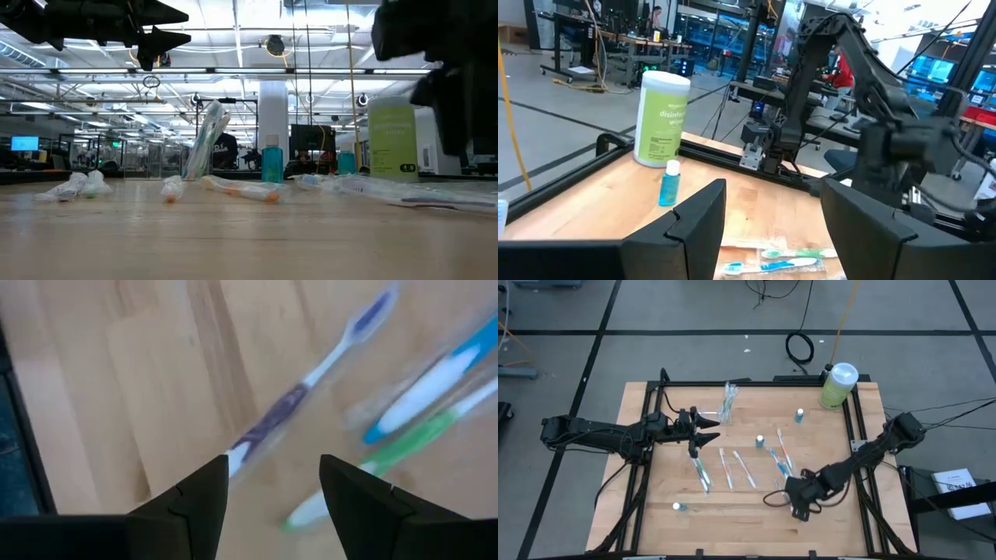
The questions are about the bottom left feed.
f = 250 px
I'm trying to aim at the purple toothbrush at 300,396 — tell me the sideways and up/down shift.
2.1 cm to the right, then 1.5 cm up
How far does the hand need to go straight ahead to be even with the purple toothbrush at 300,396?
about 5.7 cm
